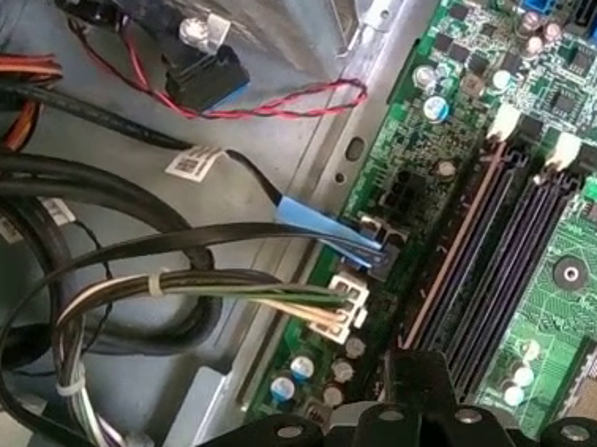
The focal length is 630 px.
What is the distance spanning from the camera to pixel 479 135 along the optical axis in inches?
8.06

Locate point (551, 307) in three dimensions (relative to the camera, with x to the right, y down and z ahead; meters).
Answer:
(0.087, 0.029, 0.208)

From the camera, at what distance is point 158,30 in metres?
0.150

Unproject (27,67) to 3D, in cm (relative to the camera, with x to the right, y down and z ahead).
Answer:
(-8.1, -4.7, 19.3)

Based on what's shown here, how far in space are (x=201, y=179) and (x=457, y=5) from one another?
0.109 metres

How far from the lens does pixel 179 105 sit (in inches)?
7.19

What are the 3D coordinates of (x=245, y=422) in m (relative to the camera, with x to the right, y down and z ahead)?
(-0.018, 0.069, 0.225)

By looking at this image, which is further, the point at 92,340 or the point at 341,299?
the point at 92,340

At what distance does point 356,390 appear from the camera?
8.23 inches

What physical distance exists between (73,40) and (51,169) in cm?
7.6

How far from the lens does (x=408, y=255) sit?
21.0cm

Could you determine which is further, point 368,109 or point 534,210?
point 368,109

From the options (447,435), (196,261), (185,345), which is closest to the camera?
(447,435)

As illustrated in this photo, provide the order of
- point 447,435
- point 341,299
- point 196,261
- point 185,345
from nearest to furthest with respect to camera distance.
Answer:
1. point 447,435
2. point 341,299
3. point 196,261
4. point 185,345

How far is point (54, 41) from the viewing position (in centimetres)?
23.6

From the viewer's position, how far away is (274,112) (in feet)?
0.644

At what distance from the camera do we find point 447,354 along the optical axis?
0.206 meters

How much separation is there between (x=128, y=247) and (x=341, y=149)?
0.082m

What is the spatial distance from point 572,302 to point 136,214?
0.480 ft

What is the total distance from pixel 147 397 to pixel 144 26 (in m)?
0.148

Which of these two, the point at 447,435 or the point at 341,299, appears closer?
the point at 447,435

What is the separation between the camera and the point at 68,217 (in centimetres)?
21.7

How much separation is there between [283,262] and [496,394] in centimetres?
8.7
